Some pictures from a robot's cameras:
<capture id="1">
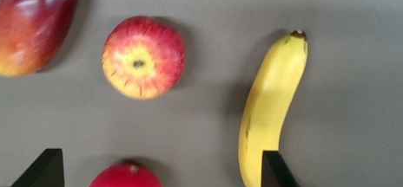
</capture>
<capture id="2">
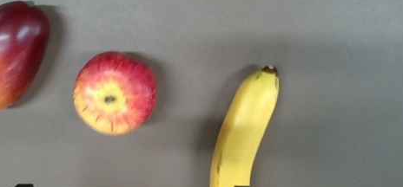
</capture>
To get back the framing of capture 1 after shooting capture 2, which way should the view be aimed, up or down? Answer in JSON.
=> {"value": "down"}
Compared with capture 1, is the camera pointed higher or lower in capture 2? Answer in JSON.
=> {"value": "higher"}
